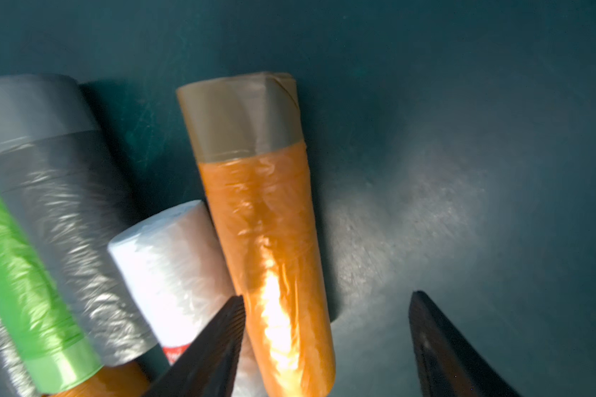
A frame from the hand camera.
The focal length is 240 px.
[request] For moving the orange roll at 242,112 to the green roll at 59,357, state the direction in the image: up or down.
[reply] down
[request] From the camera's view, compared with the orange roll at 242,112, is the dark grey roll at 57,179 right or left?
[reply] left
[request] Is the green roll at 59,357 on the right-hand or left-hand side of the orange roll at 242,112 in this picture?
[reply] left
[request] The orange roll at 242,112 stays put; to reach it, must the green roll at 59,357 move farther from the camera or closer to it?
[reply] closer
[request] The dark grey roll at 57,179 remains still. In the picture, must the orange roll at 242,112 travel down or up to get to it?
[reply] down
